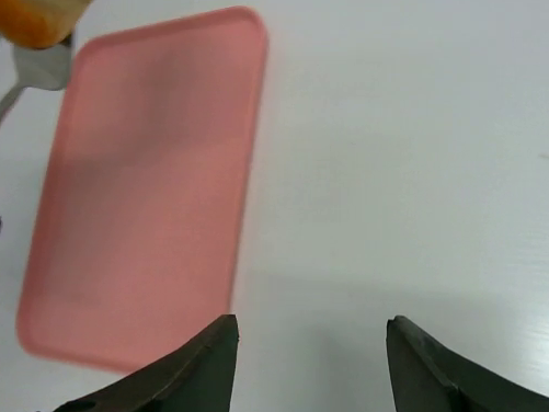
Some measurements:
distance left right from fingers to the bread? 0.123 m left to line up with the bread.
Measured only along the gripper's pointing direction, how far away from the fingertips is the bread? About 0.124 m along the axis.
